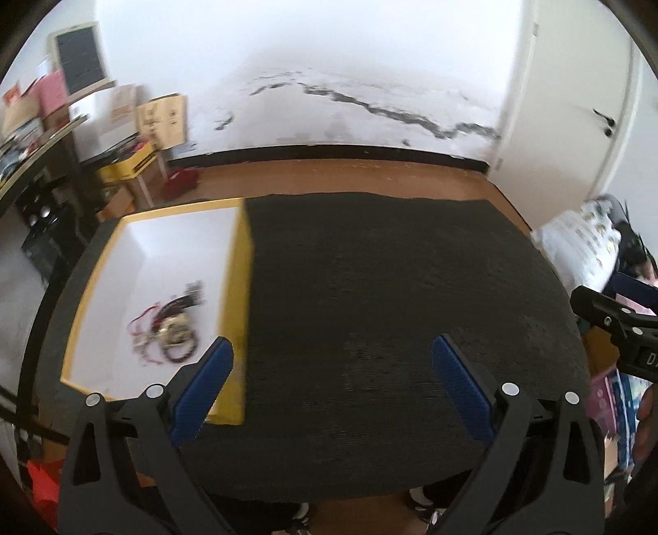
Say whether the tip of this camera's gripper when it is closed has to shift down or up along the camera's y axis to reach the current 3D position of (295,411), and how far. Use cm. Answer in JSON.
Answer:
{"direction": "down", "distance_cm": 14.2}

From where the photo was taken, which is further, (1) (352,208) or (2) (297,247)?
(1) (352,208)

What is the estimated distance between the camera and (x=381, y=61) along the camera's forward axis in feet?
3.661

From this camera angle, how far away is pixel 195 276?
15.38 inches

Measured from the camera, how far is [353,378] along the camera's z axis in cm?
30.3

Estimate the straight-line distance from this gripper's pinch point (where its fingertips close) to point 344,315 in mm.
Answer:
238

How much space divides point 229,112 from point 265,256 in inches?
53.99

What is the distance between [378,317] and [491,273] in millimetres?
267

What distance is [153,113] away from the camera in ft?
3.373

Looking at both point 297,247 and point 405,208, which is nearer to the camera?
point 297,247

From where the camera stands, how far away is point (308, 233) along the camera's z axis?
47.3 cm

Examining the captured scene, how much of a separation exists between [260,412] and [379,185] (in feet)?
4.581

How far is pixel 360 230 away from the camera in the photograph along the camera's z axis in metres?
0.487

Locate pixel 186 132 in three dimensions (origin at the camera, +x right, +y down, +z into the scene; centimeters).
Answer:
(-96.1, -89.3, 131.4)

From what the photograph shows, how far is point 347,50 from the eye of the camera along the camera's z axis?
1.060m

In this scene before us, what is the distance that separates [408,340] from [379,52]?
61.52 inches

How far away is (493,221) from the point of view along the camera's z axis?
547 millimetres

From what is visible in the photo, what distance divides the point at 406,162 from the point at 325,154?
1.915 feet

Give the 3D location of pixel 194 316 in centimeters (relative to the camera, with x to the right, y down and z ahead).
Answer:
(-20.9, 7.6, 34.4)

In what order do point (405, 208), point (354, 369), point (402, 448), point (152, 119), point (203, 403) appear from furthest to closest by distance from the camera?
1. point (152, 119)
2. point (405, 208)
3. point (354, 369)
4. point (402, 448)
5. point (203, 403)

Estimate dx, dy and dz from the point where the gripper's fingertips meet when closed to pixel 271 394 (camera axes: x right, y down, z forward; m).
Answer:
(-0.073, 0.126, 0.153)

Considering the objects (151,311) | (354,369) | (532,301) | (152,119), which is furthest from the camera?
(152,119)

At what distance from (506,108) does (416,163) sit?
91.4 cm

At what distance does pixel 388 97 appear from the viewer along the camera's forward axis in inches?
51.36

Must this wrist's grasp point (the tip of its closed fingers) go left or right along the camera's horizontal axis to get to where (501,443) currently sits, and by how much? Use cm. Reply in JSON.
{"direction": "right", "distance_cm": 4.5}

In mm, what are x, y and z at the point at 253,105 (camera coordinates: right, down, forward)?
(-467, -988, 1273)

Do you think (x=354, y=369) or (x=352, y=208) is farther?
(x=352, y=208)
